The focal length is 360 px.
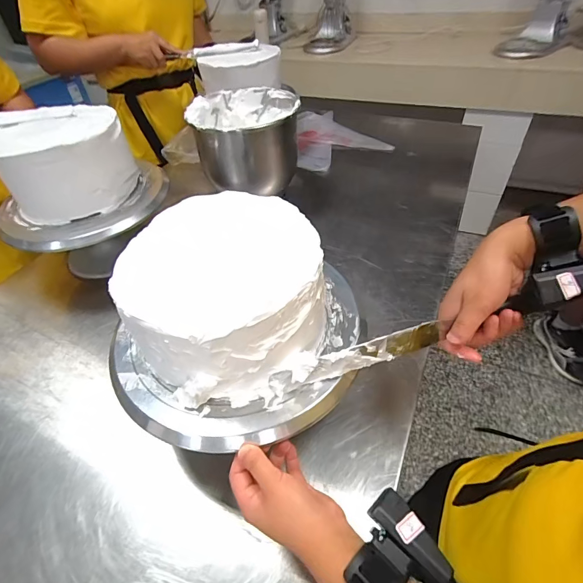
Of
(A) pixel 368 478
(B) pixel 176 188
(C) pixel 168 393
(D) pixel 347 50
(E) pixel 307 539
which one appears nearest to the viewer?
(E) pixel 307 539

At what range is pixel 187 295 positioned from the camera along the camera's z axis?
0.33 m

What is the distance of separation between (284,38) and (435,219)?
1.52m

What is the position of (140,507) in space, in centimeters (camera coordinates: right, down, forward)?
(-17.6, 25.2, 41.9)

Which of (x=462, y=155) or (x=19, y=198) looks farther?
(x=462, y=155)

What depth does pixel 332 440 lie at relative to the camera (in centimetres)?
45.9

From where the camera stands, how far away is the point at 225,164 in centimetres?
71.2

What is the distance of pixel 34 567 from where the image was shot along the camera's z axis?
0.39 m

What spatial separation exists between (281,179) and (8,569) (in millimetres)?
712

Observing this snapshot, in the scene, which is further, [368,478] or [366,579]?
[368,478]

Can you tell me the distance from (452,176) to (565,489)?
182.3 cm

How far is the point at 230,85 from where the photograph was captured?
0.86 meters

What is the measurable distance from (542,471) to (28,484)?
1.857ft

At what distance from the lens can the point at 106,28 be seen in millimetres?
859

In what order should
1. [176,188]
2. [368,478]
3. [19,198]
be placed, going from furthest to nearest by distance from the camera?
[176,188] > [19,198] > [368,478]

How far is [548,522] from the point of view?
0.27 m

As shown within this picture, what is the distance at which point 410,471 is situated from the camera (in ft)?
3.77

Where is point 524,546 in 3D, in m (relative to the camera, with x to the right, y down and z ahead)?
(0.177, 0.194, 0.273)

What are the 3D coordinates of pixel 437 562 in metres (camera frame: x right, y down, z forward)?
(0.114, 0.211, 0.280)

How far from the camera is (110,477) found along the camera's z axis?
443mm

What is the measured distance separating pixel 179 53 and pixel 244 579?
1.02 meters

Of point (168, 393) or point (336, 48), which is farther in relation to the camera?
point (336, 48)

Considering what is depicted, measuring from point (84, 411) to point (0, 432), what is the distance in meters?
0.11
